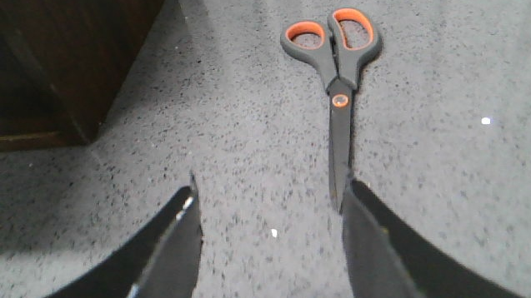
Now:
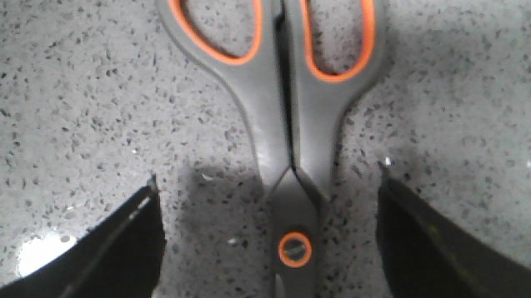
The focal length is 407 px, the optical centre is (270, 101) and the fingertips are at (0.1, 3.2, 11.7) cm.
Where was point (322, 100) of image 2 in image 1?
[351, 55]
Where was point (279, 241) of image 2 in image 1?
[332, 98]
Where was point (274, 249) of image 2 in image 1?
[330, 101]
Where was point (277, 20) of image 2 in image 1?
[330, 38]
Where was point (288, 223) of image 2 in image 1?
[336, 92]
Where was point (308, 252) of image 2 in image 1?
[346, 100]
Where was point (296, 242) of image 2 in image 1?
[340, 97]
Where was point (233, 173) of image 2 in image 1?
[311, 89]
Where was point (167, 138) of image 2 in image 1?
[281, 81]
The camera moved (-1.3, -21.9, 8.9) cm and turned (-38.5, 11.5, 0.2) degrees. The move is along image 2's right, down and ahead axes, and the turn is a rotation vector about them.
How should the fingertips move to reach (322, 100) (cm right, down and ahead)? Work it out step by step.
Same point in image 1: (351, 55)
Lens distortion: small
With the camera's turn undone = (351, 55) rotated by (38.5, -11.5, -0.2) degrees = (279, -300)
Disparity in y = -300 − 100 = -400 px
Pixels from centre = -300 − 101 = -401 px
Depth = (focal length × move down − pixels from centre × move ahead) / disparity = (407 × (-21.9) − (-401) × 8.9) / (-400) = (-8913.3 − (-3568.9)) / (-400) = -5344.4 / (-400) = 13.4 cm
Right of the camera = (x − centre x) × depth / focal length = (322 − 270) × 13.4 / 407 = 1.7 cm
Down from the camera = (y − centre y) × depth / focal length = (100 − 101) × 13.4 / 407 = 0.0 cm
From the fingertips = (right, down, depth) − fingertips = (1.7, 0.0, 13.4) − (0.1, 3.2, 11.7) = (1.6, -3.2, 1.7) cm
Is that point where the fingertips would close? no
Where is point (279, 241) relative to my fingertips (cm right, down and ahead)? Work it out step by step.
Same point in image 1: (332, 98)
Lens distortion: small
With the camera's turn undone = (332, 98) rotated by (38.5, -11.5, -0.2) degrees = (251, -227)
Disparity in y = -227 − 241 = -468 px
Pixels from centre = -227 − 101 = -328 px
Depth = (focal length × move down − pixels from centre × move ahead) / disparity = (407 × (-21.9) − (-328) × 8.9) / (-468) = (-8913.3 − (-2919.2)) / (-468) = -5994.1 / (-468) = 12.8 cm
Right of the camera = (x − centre x) × depth / focal length = (279 − 270) × 12.8 / 407 = 0.3 cm
Down from the camera = (y − centre y) × depth / focal length = (241 − 101) × 12.8 / 407 = 4.4 cm
From the fingertips = (right, down, depth) − fingertips = (0.3, 4.4, 12.8) − (0.1, 3.2, 11.7) = (0.2, 1.2, 1.1) cm
Is that point where the fingertips would close? maybe
